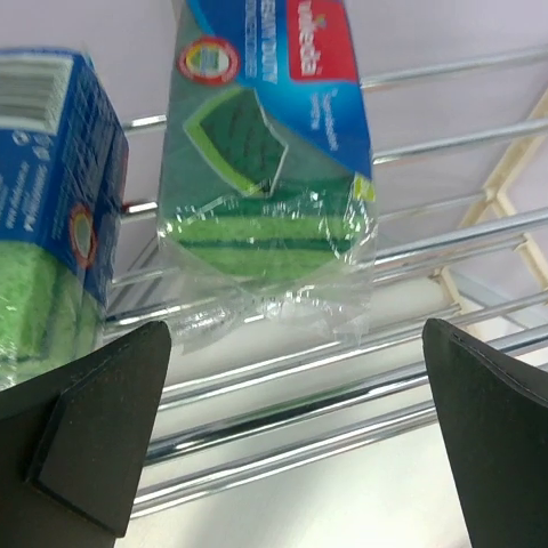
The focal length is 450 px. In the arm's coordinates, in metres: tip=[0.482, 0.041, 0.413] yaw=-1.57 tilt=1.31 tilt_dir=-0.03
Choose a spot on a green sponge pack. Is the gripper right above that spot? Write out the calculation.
Green sponge pack: at (267, 193)
Where the gripper would land: (262, 437)
Offset right in the image ≈ -0.011 m
Offset up in the image ≈ 0.043 m
Image right, in the arm's axes = (cos(yaw), sin(yaw)) = (cos(-1.57), sin(-1.57)) = (0.001, -1.000)
Image up, in the arm's axes = (-sin(yaw), cos(yaw)) = (1.000, 0.001)
Move = offset right × image right + offset up × image up = -0.011 × (0.001, -1.000) + 0.043 × (1.000, 0.001) = (0.043, 0.011) m
New position = tip + move = (0.482, 0.041) + (0.043, 0.011) = (0.525, 0.052) m
Length of the move = √(0.043² + 0.011²) = 0.044 m
Lined up (within 0.02 m)? 0.044 ≥ 0.02, so no
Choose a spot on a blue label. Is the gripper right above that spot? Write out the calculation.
Blue label: at (31, 147)
Where the gripper would land: (262, 437)
Offset right in the image ≈ -0.092 m
Offset up in the image ≈ 0.056 m
Image right, in the arm's axes = (cos(yaw), sin(yaw)) = (cos(-1.57), sin(-1.57)) = (0.001, -1.000)
Image up, in the arm's axes = (-sin(yaw), cos(yaw)) = (1.000, 0.001)
Move = offset right × image right + offset up × image up = -0.092 × (0.001, -1.000) + 0.056 × (1.000, 0.001) = (0.056, 0.092) m
New position = tip + move = (0.482, 0.041) + (0.056, 0.092) = (0.538, 0.133) m
Length of the move = √(0.056² + 0.092²) = 0.108 m
Lined up (within 0.02 m)? 0.108 ≥ 0.02, so no
